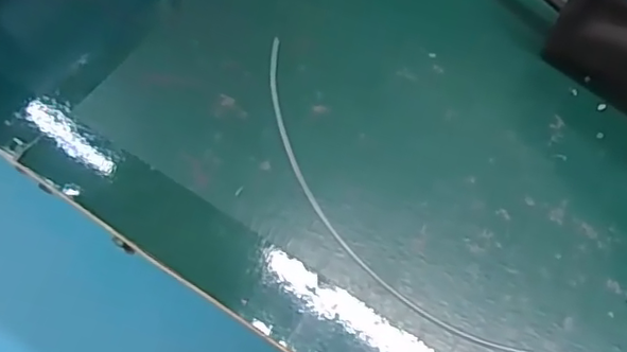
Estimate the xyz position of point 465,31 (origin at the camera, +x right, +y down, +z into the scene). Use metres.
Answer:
(0.091, -0.087, 0.367)

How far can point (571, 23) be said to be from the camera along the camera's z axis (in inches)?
12.72

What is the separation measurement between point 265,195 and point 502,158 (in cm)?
12.9

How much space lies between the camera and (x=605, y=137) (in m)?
0.34

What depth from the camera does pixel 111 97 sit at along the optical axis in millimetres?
349

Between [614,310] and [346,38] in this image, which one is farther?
[346,38]

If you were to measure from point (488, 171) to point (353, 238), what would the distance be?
3.27 inches

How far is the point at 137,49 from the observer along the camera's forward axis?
0.36m

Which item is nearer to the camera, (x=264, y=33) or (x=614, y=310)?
(x=614, y=310)

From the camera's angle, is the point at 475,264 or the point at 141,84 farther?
the point at 141,84

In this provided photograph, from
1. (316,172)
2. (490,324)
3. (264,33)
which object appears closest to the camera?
(490,324)

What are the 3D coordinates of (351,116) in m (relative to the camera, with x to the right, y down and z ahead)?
(0.021, -0.033, 0.344)

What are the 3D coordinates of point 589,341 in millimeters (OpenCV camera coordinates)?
(133, 80, 295)

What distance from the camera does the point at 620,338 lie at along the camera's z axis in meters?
0.29

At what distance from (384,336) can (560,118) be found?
0.518 feet

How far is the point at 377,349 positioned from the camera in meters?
0.29

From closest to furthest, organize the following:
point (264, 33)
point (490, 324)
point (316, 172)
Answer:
1. point (490, 324)
2. point (316, 172)
3. point (264, 33)

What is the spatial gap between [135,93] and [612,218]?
26.6 centimetres

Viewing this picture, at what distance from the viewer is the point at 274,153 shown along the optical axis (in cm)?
33.3

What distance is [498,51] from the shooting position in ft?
1.19

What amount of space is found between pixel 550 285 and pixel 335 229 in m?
0.11

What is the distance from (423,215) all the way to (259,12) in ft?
0.51

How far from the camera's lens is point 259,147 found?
13.16 inches
